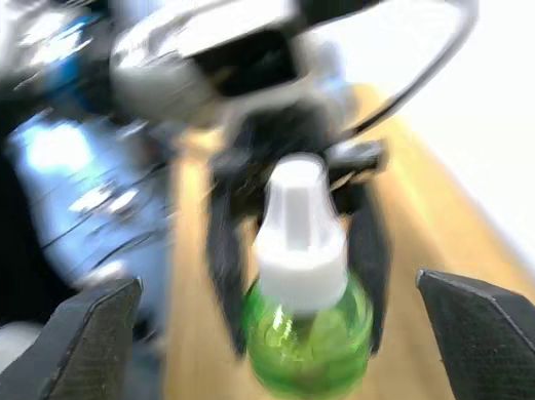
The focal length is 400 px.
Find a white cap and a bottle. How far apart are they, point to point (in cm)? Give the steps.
White cap: pixel (301, 253), depth ≈ 10.7 cm
Bottle: pixel (307, 312), depth ≈ 11.5 cm
Offset across the image ≈ 1.7 cm
Depth offset = 11.5 - 10.7 = 0.8 cm
Straight-line distance = √(offset across the image² + depth offset²) = √(1.7² + 0.8²) = 1.9 cm
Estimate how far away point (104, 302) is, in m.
0.082
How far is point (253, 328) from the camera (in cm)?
12.7
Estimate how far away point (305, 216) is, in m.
0.102
